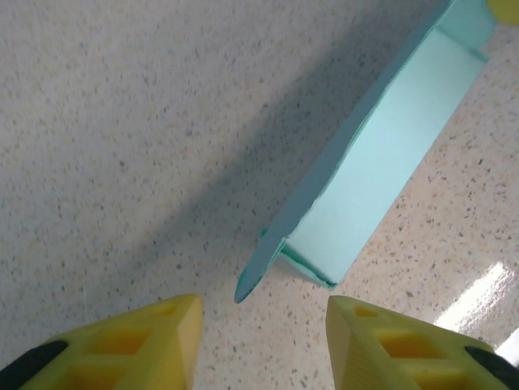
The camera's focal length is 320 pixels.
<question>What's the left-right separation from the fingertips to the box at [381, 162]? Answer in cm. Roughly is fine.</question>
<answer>Roughly 6 cm right for the box at [381, 162].</answer>
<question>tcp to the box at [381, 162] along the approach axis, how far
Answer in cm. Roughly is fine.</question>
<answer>8 cm from the fingertips.</answer>
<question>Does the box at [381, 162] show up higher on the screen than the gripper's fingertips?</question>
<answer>Yes.</answer>
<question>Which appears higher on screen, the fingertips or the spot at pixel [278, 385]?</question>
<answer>In the frame, the fingertips appear higher than the spot at pixel [278, 385].</answer>
